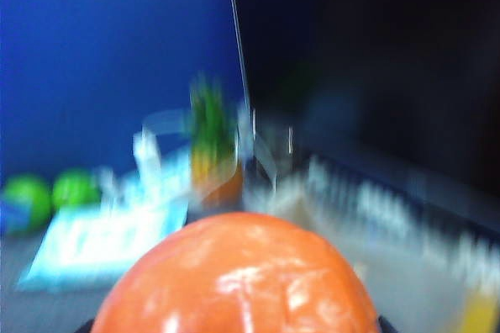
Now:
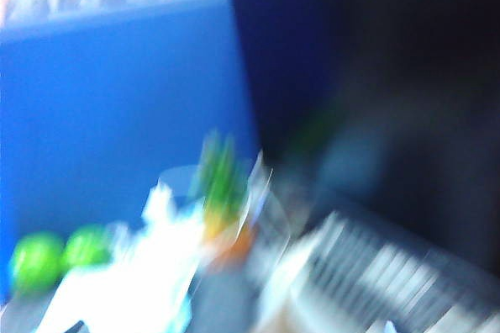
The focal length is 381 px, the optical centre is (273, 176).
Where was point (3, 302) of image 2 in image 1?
out of view
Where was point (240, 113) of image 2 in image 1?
[226, 56]
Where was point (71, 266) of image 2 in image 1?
[59, 207]
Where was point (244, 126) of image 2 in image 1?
[230, 70]
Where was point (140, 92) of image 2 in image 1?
[124, 30]
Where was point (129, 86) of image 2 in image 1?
[113, 22]
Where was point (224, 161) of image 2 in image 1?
[214, 99]
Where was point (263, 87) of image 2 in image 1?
[255, 17]
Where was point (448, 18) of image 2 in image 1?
out of view
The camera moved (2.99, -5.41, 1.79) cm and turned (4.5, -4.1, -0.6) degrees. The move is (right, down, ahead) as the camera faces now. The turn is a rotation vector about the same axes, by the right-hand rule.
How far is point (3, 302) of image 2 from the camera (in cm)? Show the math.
Same point in image 1: out of view, so can't triangulate
Depth ≈ 68.1 cm
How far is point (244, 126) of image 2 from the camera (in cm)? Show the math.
Same point in image 1: (230, 70)
Lens distortion: small
Corrected for the turn = (230, 70) rotated by (-4.5, 4.1, 0.6) degrees = (259, 102)
Disparity in y = 102 − 126 = -24 px
Pixels from centre = 102 − 176 = -74 px
Depth = (focal length × move down − pixels from centre × move ahead) / disparity = (381 × (-5.41) − (-74) × 1.79) / (-24) = (-2061.21 − (-132.46)) / (-24) = -1928.75 / (-24) = 80.4 cm
